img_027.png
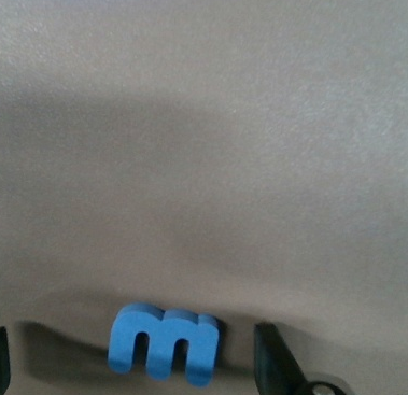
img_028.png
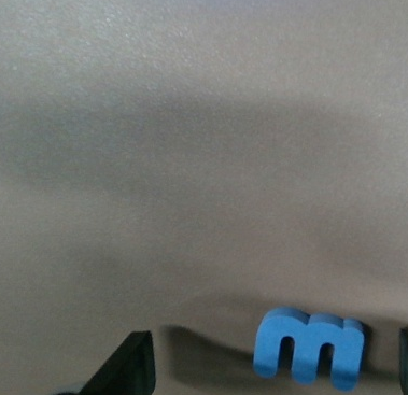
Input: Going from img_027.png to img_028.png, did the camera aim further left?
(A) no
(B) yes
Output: B
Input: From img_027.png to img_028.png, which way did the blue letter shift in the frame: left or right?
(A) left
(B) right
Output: B
